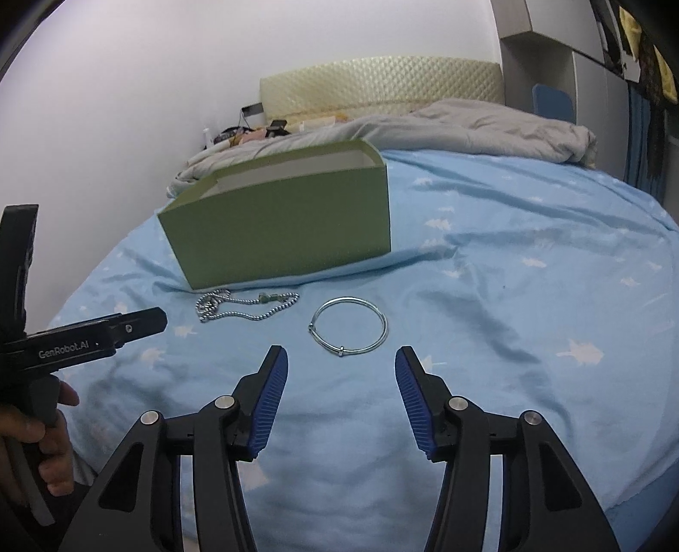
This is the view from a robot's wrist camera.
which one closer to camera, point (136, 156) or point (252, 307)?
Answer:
Of the two, point (136, 156) and point (252, 307), the one nearest the camera is point (252, 307).
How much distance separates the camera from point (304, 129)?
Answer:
Point (304, 129) has a depth from the camera of 138 cm.
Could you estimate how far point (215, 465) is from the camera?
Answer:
The camera sees point (215, 465) at a depth of 5 cm.
